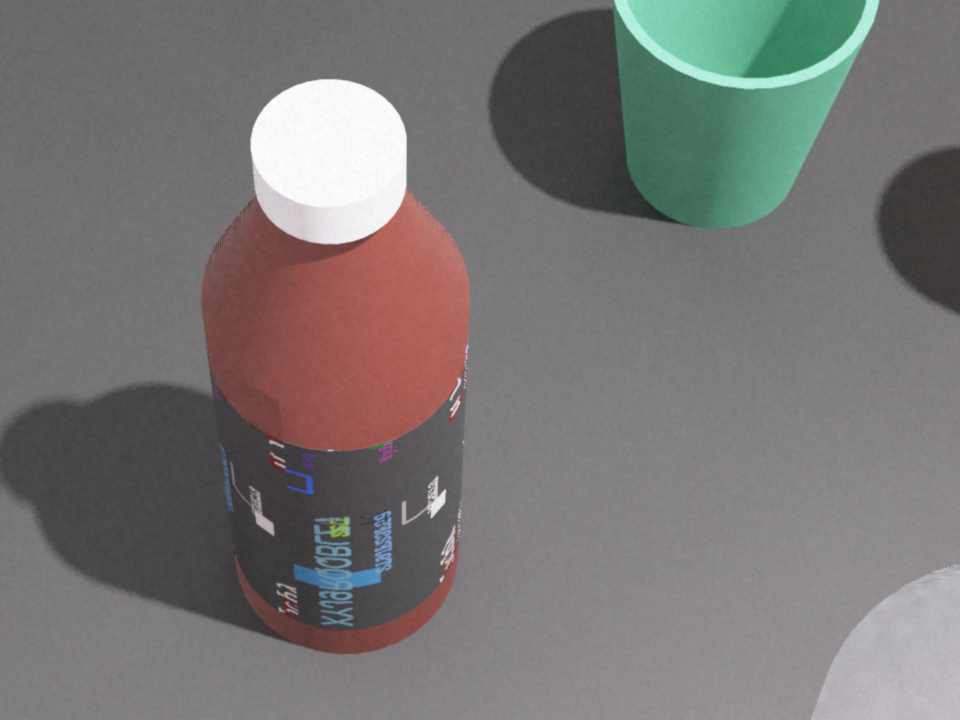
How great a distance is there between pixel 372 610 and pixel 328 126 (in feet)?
0.528

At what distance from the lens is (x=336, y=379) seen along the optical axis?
515mm

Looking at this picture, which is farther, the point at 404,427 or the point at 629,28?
the point at 629,28

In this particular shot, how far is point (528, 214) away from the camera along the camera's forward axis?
697mm

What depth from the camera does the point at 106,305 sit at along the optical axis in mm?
679

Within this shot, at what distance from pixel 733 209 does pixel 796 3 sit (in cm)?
5.8

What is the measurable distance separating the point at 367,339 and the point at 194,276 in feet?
0.601

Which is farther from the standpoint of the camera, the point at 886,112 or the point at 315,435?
the point at 886,112

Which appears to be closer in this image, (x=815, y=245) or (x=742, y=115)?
(x=742, y=115)

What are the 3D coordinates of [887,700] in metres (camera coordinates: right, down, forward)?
(0.066, 0.055, 0.404)

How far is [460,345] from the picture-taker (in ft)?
1.751

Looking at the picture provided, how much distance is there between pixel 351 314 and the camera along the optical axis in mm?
506

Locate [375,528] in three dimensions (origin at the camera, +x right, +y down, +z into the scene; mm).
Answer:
(-24, 38, 570)

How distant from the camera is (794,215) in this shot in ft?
2.294

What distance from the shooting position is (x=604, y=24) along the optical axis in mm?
731

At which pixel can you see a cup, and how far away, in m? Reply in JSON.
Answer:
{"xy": [725, 123], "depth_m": 0.640}

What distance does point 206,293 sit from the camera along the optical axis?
0.529m
